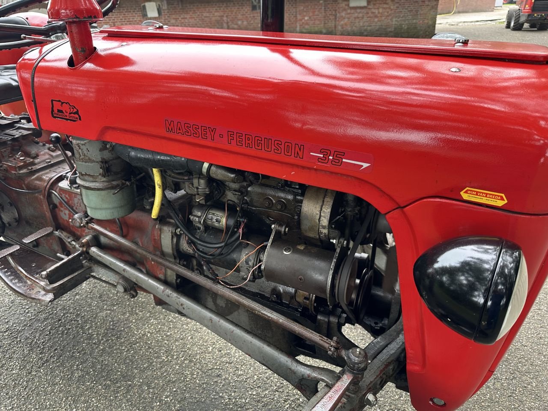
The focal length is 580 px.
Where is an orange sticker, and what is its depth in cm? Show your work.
Pixel: (483, 197)
Opposite edges: (460, 192), (507, 201)
Size in the image = √((507 − 460)² + (201 − 192)²) = 48 px
Real size ≈ 8.5 cm
Distance = focal length × real size ÷ size in the image = 580 × 8.5 ÷ 48 = 102.7 cm
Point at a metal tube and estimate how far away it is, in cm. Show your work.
Pixel: (222, 325)
Opposite edges: (88, 251), (332, 385)
Size in the image = √((332 − 88)² + (385 − 251)²) = 278 px
Real size ≈ 71.9 cm
Distance = focal length × real size ÷ size in the image = 580 × 71.9 ÷ 278 = 150.0 cm
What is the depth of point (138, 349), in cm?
192.3
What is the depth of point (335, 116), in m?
1.110
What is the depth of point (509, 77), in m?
1.060
